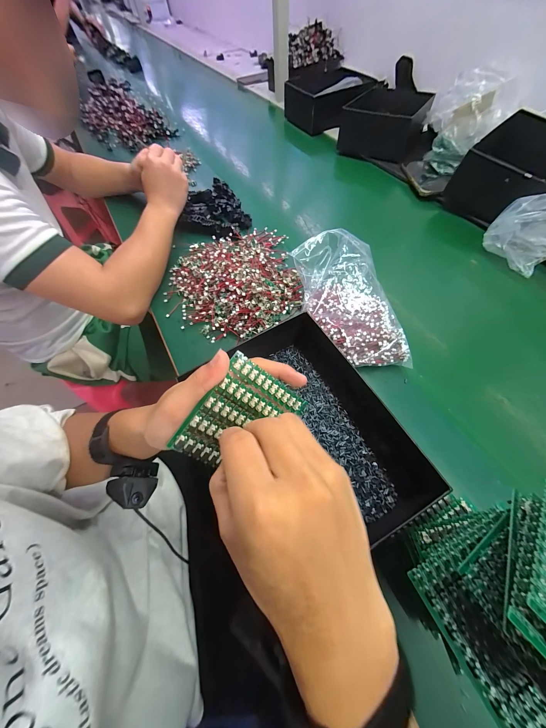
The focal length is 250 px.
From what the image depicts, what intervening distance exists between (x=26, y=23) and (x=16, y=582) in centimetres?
75.1

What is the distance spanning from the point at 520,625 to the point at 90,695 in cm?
27.1

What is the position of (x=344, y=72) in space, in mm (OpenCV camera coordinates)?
(236, -965, 816)

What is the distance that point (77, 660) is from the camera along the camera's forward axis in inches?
7.14

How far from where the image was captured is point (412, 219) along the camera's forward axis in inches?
26.18

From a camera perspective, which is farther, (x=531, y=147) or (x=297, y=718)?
(x=531, y=147)

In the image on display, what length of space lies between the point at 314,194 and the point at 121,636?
1.18 metres

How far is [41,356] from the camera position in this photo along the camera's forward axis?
1.910 feet

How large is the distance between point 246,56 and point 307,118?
1.01m

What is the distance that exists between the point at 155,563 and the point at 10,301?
52.8 cm

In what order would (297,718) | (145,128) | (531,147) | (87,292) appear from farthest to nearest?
1. (145,128)
2. (531,147)
3. (87,292)
4. (297,718)

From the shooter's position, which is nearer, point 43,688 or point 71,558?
point 43,688

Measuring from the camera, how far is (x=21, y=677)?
0.515ft

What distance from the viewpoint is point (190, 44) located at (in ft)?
5.74

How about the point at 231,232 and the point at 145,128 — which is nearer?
the point at 231,232

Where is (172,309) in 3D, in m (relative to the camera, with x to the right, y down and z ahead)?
(-0.184, -0.099, 0.449)

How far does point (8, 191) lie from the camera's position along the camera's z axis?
1.066 feet

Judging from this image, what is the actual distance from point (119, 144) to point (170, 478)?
1.04 metres

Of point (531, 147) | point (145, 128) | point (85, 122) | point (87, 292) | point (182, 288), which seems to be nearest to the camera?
point (87, 292)

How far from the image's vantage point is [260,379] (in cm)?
19.7

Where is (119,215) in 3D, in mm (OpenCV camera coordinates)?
(-439, -424, 703)

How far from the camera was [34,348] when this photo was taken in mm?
558

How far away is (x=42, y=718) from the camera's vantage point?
0.498ft
